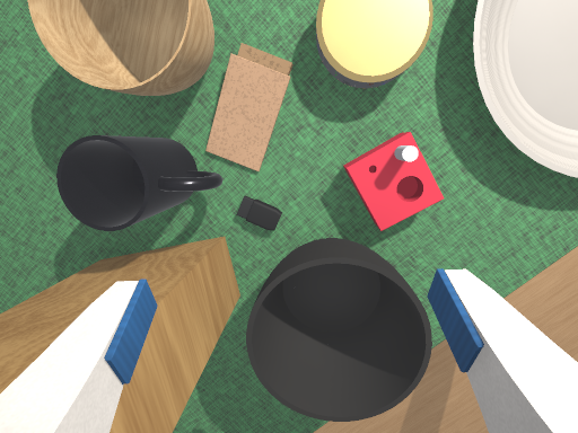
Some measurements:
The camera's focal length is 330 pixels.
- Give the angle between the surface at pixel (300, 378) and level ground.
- About 85°.
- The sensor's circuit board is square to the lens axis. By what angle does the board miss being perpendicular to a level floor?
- About 77°.
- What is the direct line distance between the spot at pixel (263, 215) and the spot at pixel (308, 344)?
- About 130 millimeters.
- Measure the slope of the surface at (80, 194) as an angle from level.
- About 90°.
